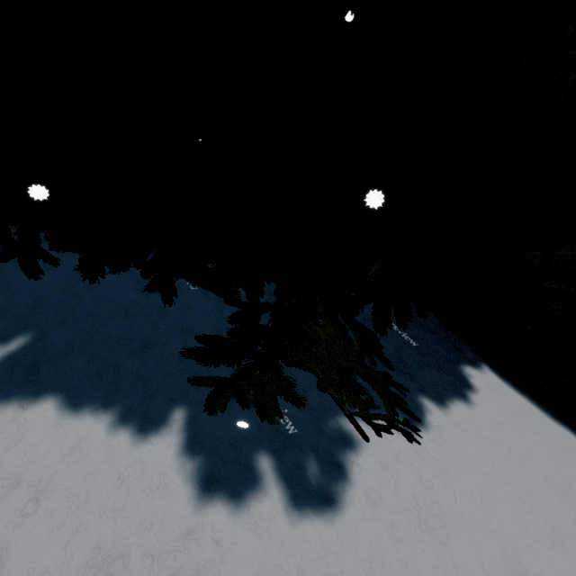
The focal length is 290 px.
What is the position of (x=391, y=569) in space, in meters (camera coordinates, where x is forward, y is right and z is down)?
(2.44, 0.88, 2.38)

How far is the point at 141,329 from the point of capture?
3.71 meters

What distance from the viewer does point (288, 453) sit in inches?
116

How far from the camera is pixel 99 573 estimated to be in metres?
2.07

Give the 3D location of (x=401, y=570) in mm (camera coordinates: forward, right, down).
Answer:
(2451, 969, 2401)

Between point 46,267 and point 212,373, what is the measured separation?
2.97 meters

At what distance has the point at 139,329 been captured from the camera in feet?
12.1

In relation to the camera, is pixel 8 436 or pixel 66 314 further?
pixel 66 314

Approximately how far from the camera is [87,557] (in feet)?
6.93

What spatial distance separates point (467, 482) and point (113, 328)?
14.7ft

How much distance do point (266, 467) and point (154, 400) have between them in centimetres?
137

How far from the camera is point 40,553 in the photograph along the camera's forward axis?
2078mm

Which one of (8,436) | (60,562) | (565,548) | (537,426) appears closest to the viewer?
(60,562)

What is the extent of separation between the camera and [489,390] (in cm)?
423

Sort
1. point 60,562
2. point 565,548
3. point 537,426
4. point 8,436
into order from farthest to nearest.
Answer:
point 537,426 → point 565,548 → point 8,436 → point 60,562

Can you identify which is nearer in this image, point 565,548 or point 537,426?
point 565,548

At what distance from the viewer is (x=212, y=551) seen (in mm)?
2285

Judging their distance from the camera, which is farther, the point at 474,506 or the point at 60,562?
the point at 474,506

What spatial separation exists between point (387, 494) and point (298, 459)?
94cm

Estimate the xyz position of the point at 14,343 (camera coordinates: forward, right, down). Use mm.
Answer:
(3211, -3045, 617)

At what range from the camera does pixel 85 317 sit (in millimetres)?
3666

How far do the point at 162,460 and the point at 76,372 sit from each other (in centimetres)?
138

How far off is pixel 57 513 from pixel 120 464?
481 mm
